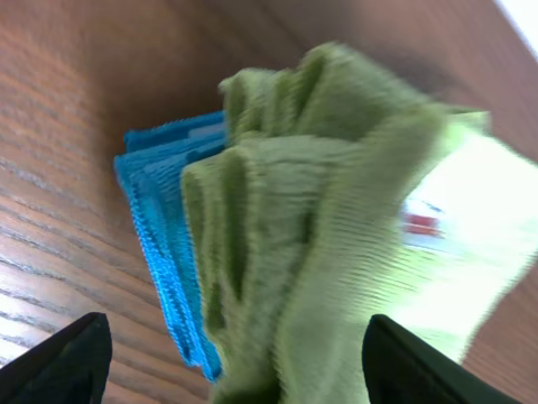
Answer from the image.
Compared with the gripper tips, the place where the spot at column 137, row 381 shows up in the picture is lower.
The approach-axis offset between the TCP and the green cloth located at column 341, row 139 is 4.4 cm.
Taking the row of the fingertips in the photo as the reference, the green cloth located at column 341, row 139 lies above it.
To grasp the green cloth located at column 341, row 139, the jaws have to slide right.
